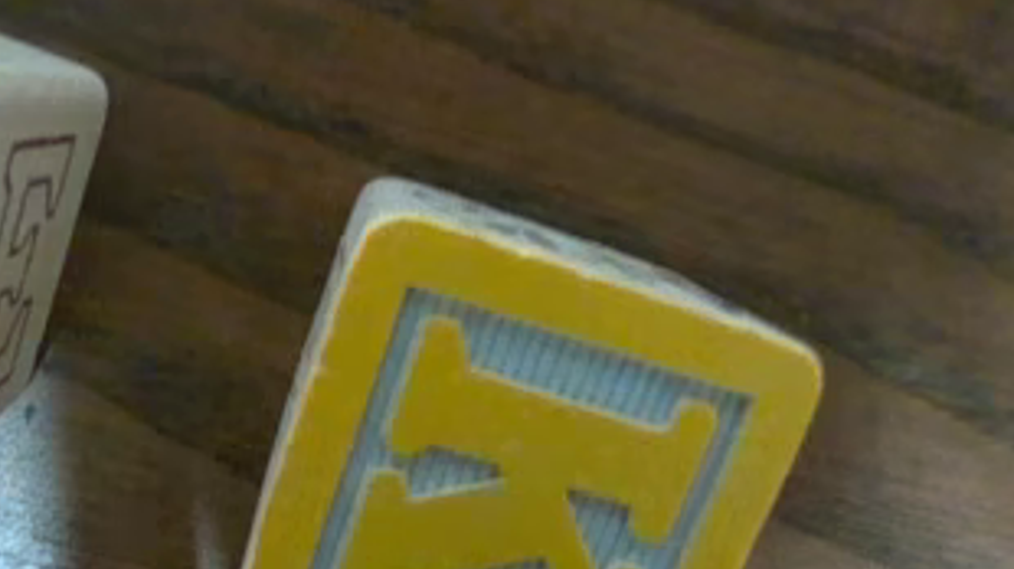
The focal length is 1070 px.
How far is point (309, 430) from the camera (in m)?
0.065
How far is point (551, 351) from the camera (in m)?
0.063
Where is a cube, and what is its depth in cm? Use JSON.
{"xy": [544, 426], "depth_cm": 6.5}
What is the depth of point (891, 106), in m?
0.090
